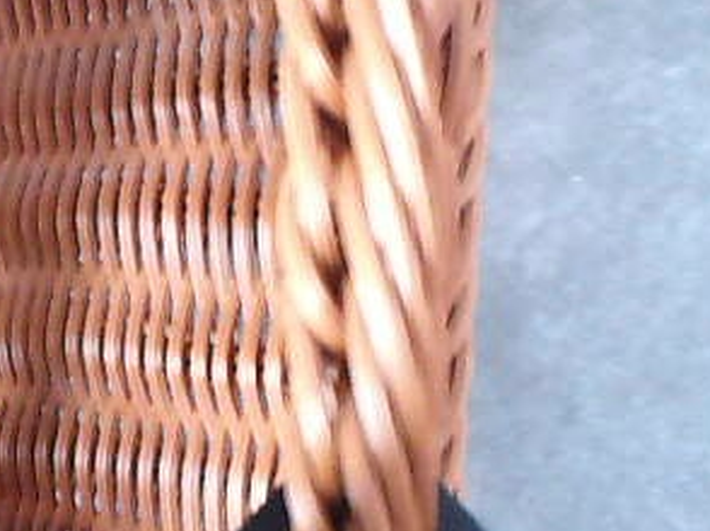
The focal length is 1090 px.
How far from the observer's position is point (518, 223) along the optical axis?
10.19 inches

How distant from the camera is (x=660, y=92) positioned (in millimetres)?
248

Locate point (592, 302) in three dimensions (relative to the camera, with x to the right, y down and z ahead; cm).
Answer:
(5.5, 0.9, 25.1)

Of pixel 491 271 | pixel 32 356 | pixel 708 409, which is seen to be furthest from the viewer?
pixel 491 271

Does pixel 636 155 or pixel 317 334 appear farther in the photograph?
pixel 636 155

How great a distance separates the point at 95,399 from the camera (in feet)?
0.658

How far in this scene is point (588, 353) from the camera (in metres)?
0.251

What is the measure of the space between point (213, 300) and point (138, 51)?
5.1cm

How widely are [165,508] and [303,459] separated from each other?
0.320 feet

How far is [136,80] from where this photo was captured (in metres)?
0.206

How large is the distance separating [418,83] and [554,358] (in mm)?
168

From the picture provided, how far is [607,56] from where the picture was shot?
253 millimetres

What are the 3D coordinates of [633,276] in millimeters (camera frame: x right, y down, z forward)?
(64, 2, 248)

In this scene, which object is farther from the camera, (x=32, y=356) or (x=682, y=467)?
(x=682, y=467)

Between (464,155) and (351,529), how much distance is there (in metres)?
0.044

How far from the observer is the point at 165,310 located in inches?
7.70

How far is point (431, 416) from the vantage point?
0.099 metres

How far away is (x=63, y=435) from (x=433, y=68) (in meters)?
0.131

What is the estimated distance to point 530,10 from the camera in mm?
260

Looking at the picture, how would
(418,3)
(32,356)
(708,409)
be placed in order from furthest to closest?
(708,409) → (32,356) → (418,3)

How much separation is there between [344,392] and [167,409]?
10.0 centimetres

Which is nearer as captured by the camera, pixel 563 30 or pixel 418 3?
pixel 418 3

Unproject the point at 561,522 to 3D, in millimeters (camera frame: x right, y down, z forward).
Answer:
(48, 60, 252)
